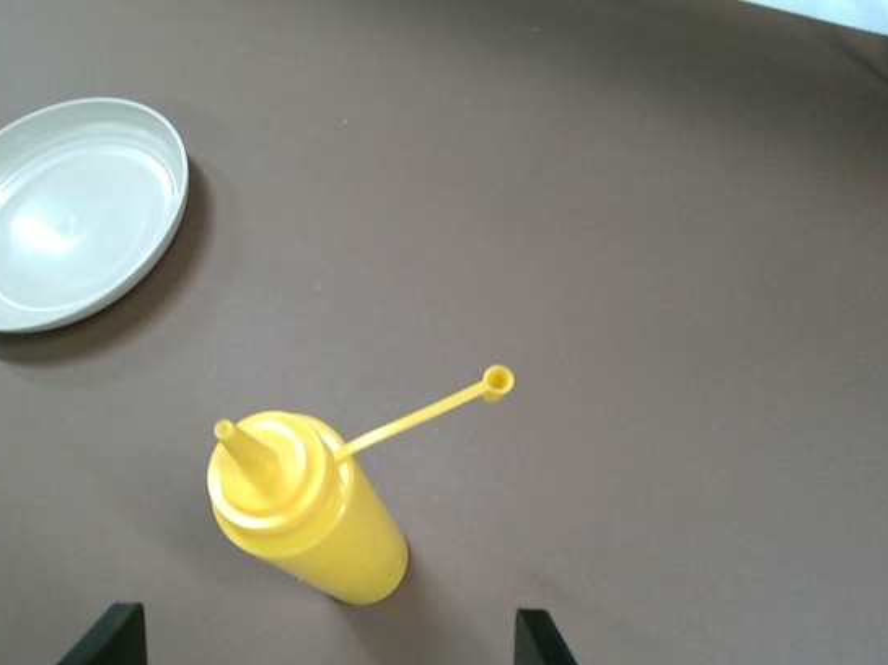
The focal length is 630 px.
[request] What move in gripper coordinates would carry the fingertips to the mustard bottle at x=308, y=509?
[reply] 0.009 m left, 0.024 m up and 0.023 m forward
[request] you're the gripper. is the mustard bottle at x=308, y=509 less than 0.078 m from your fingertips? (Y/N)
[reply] Y
